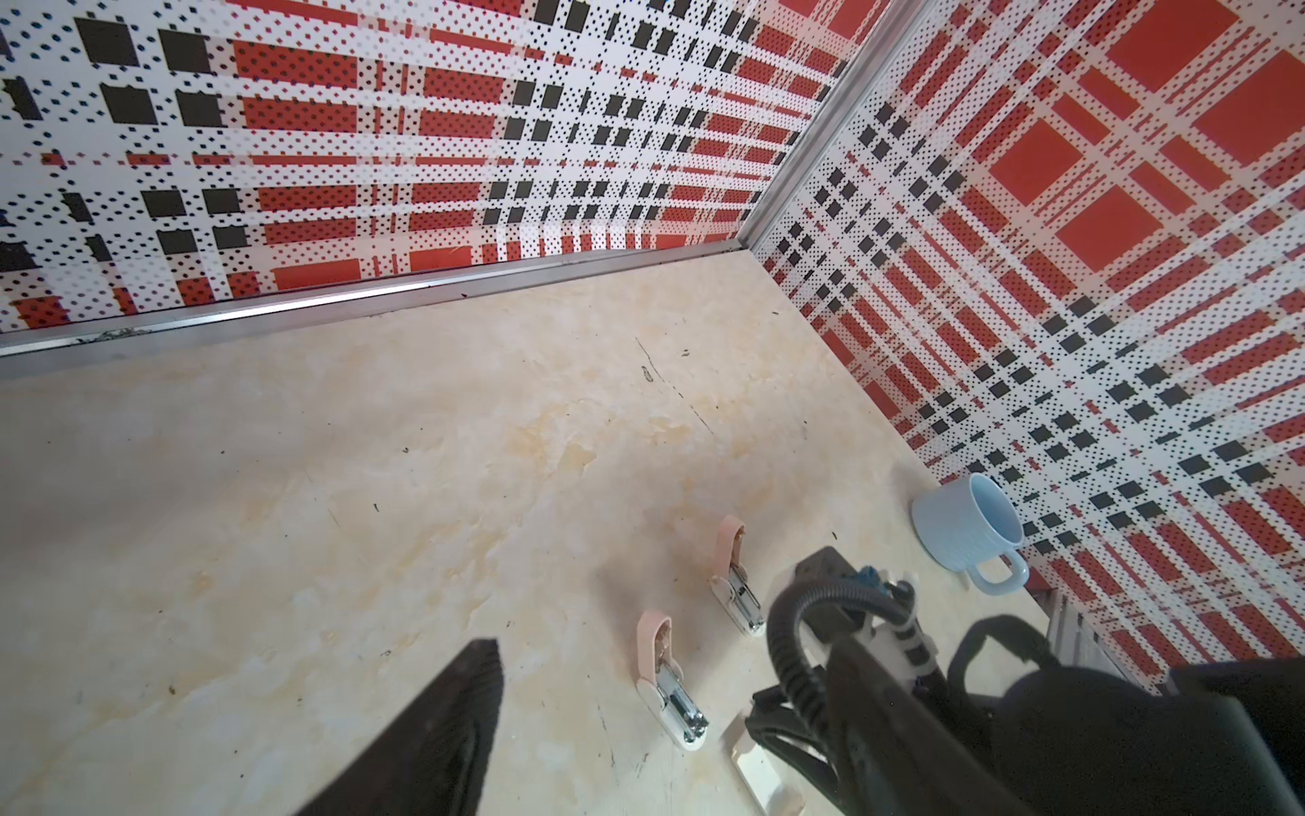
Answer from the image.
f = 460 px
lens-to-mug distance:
571 mm
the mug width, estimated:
114 mm
